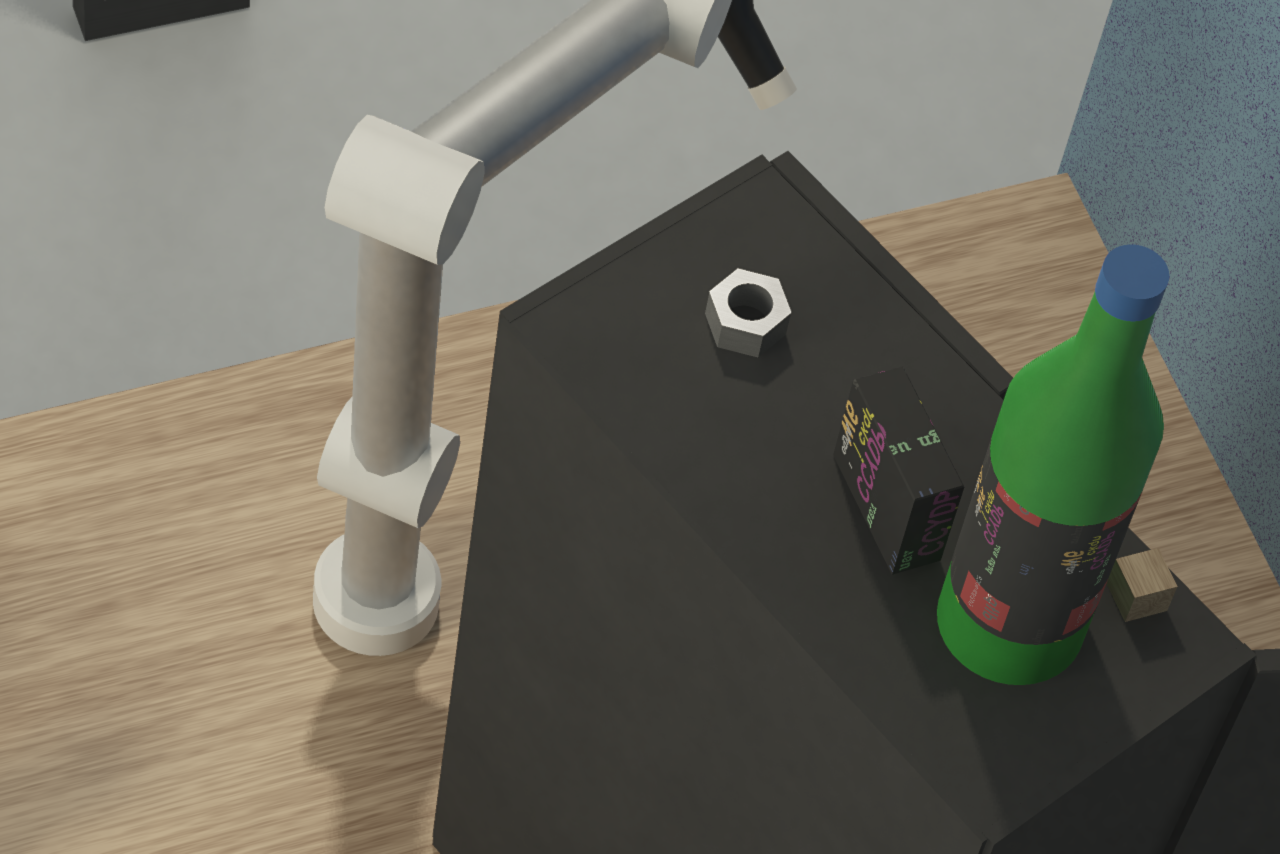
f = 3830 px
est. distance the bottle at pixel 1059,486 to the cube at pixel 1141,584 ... 0.2 m
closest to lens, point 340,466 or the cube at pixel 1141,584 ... the cube at pixel 1141,584
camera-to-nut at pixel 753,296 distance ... 2.0 m
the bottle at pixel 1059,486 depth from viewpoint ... 1.8 m
